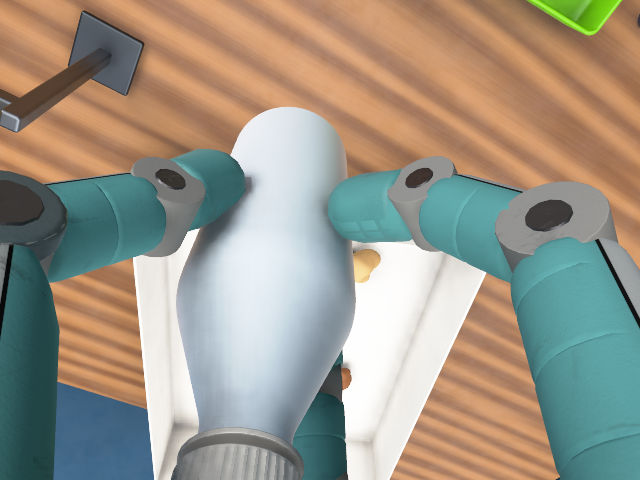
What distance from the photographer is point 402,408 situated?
80.6cm

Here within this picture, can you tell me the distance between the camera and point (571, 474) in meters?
0.064

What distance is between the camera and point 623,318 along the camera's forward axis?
0.072 meters

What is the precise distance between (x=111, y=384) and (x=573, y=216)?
95.6 cm

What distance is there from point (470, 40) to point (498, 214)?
50.0 cm

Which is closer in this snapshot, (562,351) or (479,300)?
(562,351)

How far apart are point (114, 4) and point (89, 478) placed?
1.492 meters

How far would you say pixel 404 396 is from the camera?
80.3 cm

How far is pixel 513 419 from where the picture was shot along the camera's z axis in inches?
37.56

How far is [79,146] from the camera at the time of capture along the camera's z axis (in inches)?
23.81

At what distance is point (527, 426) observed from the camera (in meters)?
0.968

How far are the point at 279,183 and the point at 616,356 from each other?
10.9cm

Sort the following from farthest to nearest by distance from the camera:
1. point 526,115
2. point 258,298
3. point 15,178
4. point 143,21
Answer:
1. point 526,115
2. point 143,21
3. point 258,298
4. point 15,178

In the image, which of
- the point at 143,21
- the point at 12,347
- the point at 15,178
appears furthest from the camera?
the point at 143,21

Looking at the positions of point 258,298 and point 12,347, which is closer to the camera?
point 12,347

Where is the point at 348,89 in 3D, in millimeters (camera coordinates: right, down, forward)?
(34, -182, 562)

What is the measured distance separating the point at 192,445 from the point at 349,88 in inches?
20.47

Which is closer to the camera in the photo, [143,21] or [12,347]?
[12,347]

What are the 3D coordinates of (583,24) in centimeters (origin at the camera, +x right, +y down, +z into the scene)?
(28.2, -23.1, 49.9)

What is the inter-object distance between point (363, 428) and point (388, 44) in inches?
29.53

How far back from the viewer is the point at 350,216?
0.465 ft

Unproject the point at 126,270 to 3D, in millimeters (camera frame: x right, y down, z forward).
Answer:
(-301, 48, 725)

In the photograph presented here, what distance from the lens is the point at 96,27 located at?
51.4 cm
